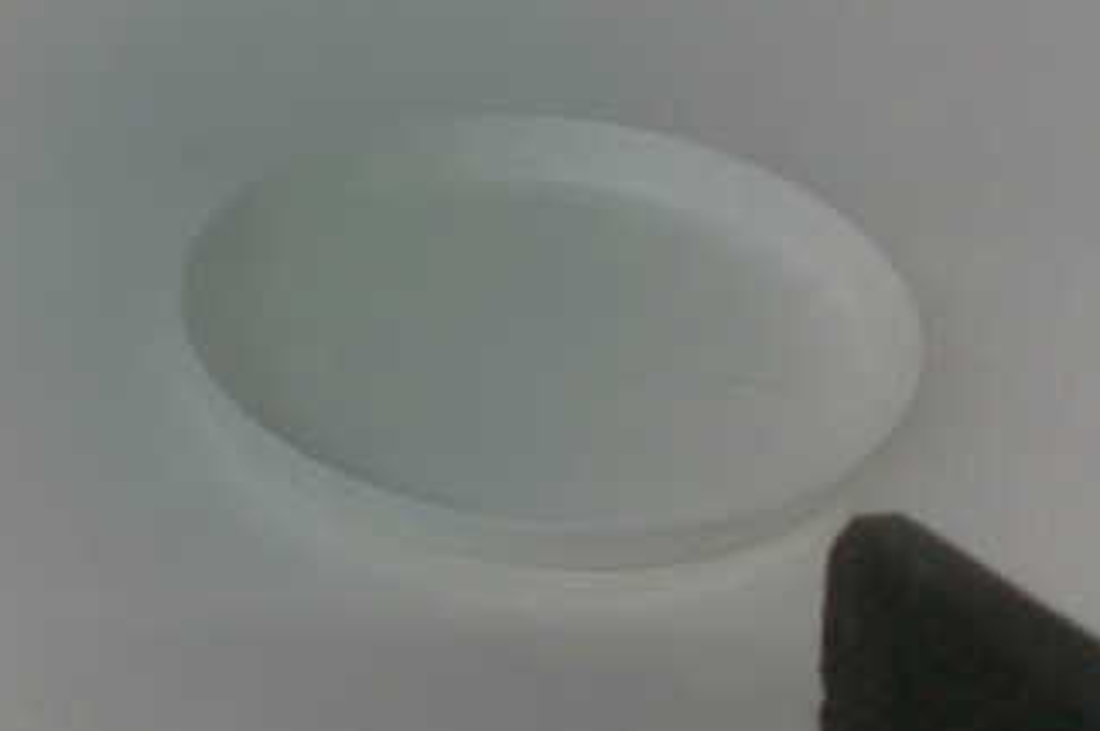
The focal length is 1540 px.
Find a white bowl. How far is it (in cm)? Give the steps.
Position in the image: (558, 336)
Opposite edges: (193, 341), (920, 341)
Apparent span = 920 - 193 = 727 px
Real span ≈ 18.0 cm
Distance from the camera = focal length · real span / apparent span = 1540 · 18.0 / 727 = 38.1 cm
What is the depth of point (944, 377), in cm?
39.3
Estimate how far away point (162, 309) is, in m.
0.419
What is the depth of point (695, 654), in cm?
31.3
